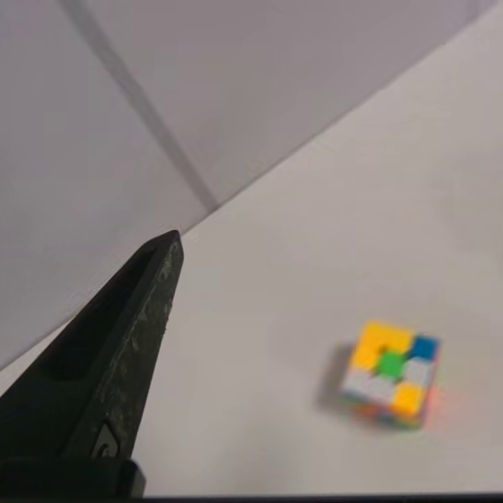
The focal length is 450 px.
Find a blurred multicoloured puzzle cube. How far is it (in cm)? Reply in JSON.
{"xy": [392, 373], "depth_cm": 31.4}
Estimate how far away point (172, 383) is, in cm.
41.5
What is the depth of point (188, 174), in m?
0.467
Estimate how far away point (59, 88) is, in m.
0.348
